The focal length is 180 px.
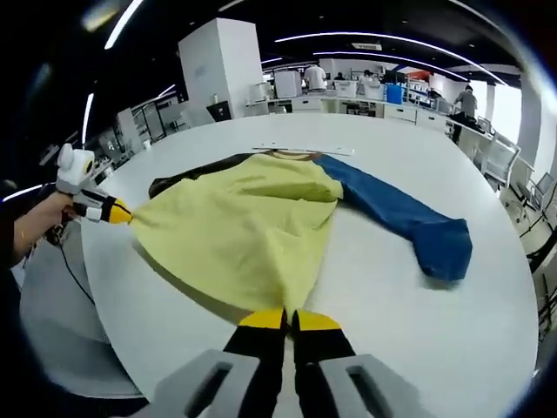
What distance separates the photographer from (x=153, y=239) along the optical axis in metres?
0.219

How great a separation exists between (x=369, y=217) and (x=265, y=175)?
0.202 meters

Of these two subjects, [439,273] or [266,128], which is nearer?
[439,273]

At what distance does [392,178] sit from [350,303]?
0.269 m

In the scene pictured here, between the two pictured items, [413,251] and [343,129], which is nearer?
[413,251]

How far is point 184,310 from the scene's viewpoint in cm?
16.4

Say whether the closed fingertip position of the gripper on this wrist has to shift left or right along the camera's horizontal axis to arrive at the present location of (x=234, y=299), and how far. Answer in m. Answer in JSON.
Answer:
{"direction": "left", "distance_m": 0.059}

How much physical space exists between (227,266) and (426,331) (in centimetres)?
21.1

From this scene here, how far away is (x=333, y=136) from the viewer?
52.2 centimetres

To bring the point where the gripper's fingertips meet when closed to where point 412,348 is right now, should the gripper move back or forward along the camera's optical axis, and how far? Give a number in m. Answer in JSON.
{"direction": "back", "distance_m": 0.022}

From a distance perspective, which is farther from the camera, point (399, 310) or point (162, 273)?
point (162, 273)

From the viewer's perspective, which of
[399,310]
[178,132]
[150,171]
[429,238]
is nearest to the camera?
[399,310]

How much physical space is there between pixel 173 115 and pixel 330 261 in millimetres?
6462

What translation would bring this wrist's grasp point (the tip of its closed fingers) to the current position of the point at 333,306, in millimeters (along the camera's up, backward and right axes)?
(-22, -28, 33)

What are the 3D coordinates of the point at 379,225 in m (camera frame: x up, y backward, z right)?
(-0.002, -0.224, 0.125)

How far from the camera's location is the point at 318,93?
2074 mm

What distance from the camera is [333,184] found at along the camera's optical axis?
0.265 metres

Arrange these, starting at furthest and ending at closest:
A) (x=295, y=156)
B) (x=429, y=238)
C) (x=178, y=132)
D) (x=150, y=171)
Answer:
(x=178, y=132) → (x=150, y=171) → (x=295, y=156) → (x=429, y=238)

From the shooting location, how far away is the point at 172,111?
4.159 m

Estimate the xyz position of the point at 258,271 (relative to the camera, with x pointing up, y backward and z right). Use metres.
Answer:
(-0.043, -0.157, -0.024)

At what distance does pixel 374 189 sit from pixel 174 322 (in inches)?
13.40

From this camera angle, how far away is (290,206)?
25.9 centimetres

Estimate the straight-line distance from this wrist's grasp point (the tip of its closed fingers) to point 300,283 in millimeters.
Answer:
18

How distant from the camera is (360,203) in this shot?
0.251 m

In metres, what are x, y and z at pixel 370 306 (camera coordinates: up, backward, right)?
(-0.079, -0.148, 0.079)

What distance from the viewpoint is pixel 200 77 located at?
196.7 cm

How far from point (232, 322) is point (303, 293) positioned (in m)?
0.077
